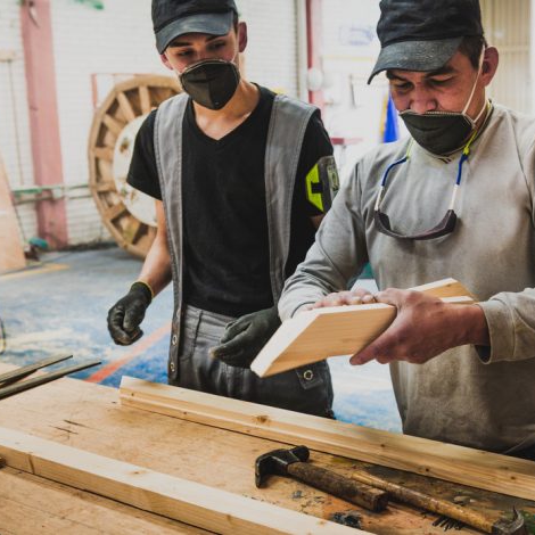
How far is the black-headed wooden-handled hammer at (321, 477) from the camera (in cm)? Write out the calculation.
Opposite edges: (254, 465), (386, 494)
Actual size parallel to the image plane ≈ 25.8 cm
Size in the image = √((386 - 254)² + (494 - 465)²) = 135 px
Focal length ≈ 810 px
Distance from the camera = focal length × actual size / size in the image = 810 × 25.8 / 135 = 154.8 cm
